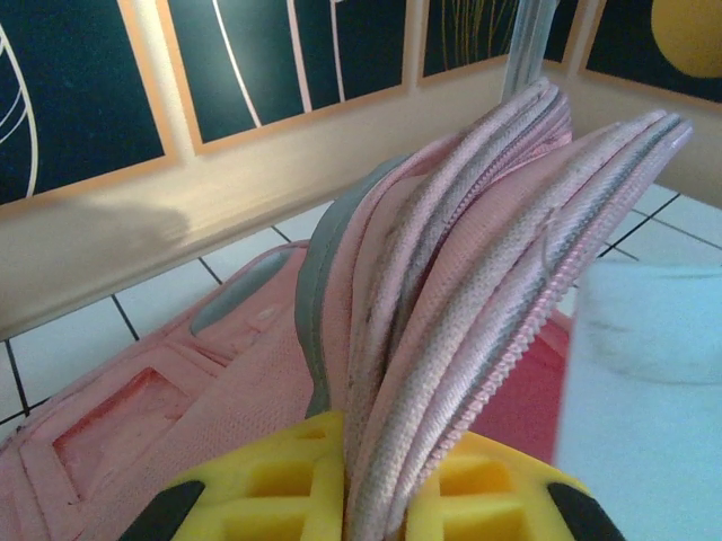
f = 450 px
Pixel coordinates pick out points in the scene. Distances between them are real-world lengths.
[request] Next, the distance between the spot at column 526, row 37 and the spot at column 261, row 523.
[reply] 85.6 cm
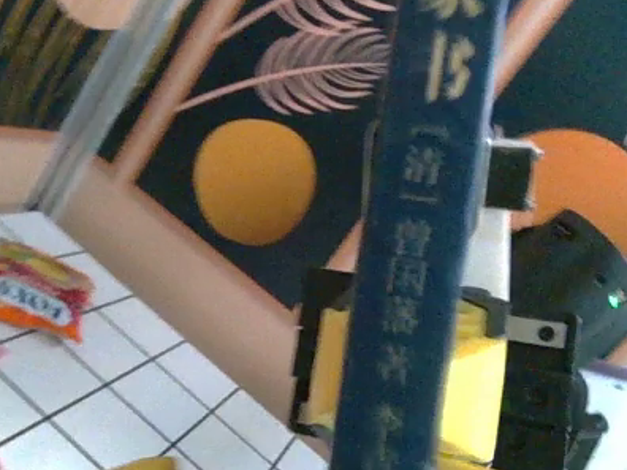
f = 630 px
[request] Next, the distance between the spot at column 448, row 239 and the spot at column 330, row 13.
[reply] 82.0 cm
